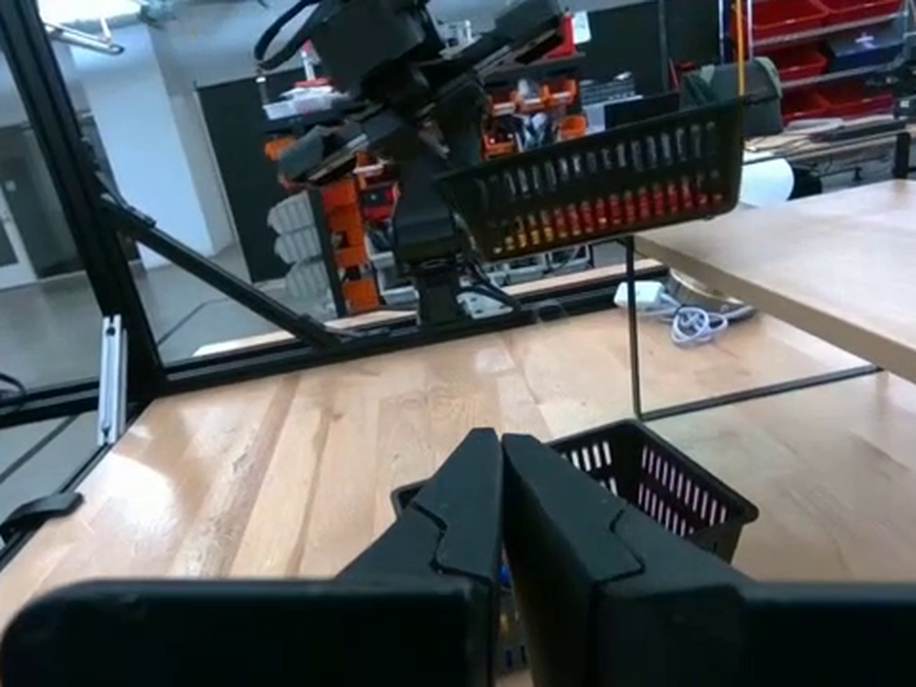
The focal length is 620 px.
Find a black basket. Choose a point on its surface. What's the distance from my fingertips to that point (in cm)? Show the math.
Where the fingertips would meet: pixel (496, 452), depth ≈ 10.9 cm
Black basket: pixel (638, 178), depth ≈ 30.9 cm
Forward = object depth − fingertip depth = 30.9 − 10.9 = 20.0 cm
Right of the fingertips ≈ 9.1 cm
Down from the fingertips ≈ -10.3 cm
Straight-line distance = √(forward² + right² + down²) = √(20.0² + 9.1² + (-10.3)²) = 24.3 cm
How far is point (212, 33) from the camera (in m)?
4.04
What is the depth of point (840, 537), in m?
0.33
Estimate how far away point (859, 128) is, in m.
2.31
